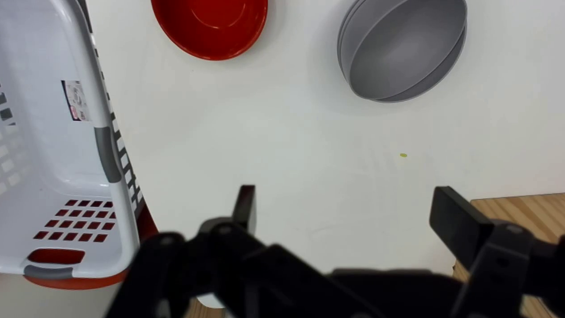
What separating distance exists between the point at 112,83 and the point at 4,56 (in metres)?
0.49

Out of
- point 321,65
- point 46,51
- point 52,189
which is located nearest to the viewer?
point 321,65

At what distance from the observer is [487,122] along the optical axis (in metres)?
0.60

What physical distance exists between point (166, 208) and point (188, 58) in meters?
0.34

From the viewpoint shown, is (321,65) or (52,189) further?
(52,189)

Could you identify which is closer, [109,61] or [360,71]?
[360,71]

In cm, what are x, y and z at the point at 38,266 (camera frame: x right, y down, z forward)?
(-59.8, 26.3, 80.7)

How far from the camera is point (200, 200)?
71.1 cm

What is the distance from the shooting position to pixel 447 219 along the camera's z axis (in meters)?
0.14

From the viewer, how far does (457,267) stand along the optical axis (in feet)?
2.60

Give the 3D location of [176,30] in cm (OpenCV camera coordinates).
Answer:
(-15.8, -19.2, 49.4)

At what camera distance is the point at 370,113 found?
59.8cm

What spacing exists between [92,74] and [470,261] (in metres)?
0.62

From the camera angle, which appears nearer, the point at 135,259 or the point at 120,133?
the point at 135,259

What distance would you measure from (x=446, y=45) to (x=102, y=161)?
2.042ft

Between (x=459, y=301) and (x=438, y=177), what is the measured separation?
655 millimetres

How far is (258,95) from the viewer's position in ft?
1.91

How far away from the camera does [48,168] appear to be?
3.267ft

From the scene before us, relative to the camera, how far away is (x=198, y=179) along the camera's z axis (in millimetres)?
682

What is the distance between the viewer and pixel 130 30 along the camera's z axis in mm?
530

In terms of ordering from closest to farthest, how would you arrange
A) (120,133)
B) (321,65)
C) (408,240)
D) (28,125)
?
(321,65) → (120,133) → (408,240) → (28,125)

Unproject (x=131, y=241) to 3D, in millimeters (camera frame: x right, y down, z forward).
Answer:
(-342, 187, 747)

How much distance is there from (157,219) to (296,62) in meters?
0.47
